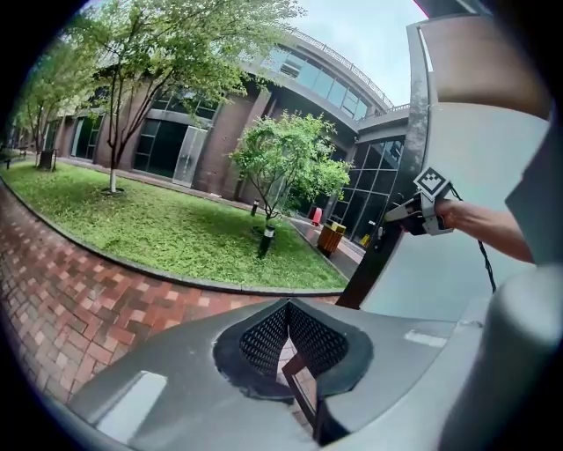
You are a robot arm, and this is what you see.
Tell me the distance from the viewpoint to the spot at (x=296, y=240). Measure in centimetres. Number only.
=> 332.0
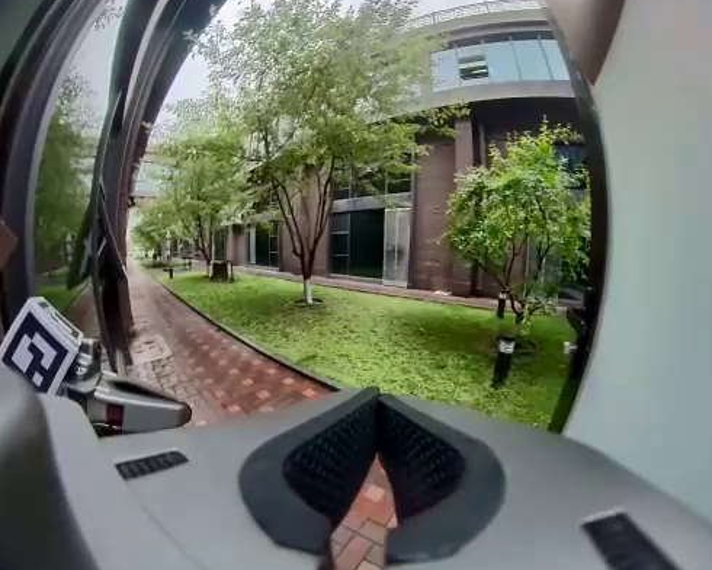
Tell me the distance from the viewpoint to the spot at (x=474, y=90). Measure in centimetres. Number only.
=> 419.9
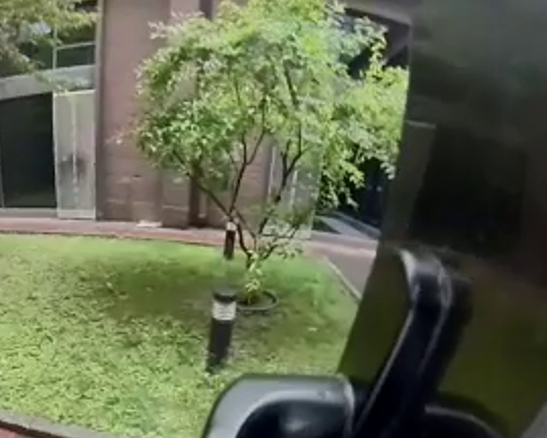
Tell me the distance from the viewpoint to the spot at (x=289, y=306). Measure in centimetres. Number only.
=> 286.0
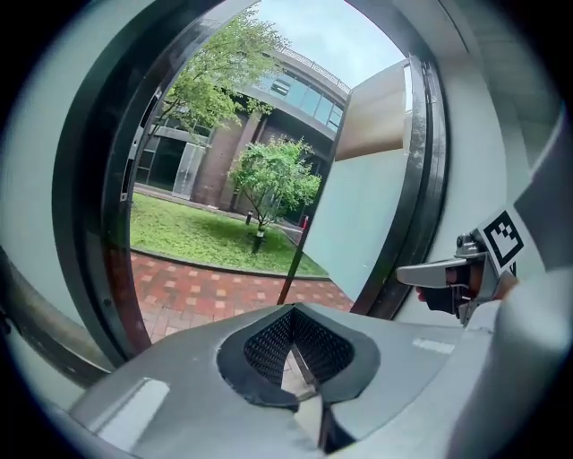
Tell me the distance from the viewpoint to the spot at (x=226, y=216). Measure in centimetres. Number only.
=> 488.3
